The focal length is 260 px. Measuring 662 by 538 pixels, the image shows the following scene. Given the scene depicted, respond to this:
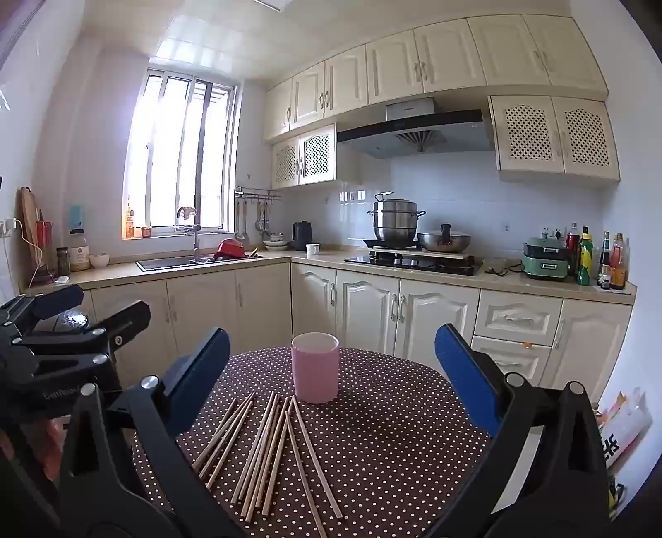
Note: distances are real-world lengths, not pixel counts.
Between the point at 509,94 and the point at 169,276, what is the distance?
215.0 centimetres

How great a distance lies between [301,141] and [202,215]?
3.410 ft

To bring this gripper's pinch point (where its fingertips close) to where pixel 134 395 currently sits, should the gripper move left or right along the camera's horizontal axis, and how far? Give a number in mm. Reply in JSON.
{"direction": "left", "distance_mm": 58}

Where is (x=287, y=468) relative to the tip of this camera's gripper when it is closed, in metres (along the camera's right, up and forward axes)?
(-0.062, -0.248, 0.126)

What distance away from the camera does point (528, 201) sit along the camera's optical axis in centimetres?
126.4

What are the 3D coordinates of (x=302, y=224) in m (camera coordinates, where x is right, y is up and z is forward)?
(-0.255, 0.287, 2.171)

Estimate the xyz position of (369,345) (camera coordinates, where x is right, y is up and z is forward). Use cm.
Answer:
(22.5, -53.2, 148.0)

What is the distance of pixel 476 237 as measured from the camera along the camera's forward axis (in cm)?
152.2

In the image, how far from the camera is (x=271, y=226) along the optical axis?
2416 mm

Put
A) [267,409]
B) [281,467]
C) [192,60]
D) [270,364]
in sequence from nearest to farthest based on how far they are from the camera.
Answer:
[281,467]
[267,409]
[270,364]
[192,60]

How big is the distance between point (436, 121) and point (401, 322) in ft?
3.59

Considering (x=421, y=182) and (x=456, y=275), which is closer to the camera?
(x=456, y=275)

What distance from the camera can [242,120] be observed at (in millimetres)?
2028

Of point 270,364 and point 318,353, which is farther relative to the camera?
point 270,364

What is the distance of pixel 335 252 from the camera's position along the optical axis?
2.11 m

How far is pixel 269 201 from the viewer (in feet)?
7.80

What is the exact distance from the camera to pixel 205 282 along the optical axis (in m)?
1.36

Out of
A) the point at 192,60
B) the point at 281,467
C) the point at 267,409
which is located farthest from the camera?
the point at 192,60

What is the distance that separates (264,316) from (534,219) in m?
1.96

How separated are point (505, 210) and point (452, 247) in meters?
0.56

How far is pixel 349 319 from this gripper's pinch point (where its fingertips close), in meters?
1.49

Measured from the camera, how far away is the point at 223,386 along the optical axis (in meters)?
0.44

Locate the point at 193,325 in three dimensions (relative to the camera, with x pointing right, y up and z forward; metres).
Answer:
(-0.808, -0.396, 1.298)

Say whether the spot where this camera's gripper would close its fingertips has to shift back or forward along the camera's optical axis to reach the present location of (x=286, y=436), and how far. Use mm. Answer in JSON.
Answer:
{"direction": "forward", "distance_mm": 191}

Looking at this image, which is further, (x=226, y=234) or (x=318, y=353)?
(x=226, y=234)

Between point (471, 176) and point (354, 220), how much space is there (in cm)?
101.2

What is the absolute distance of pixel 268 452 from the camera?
0.911 ft
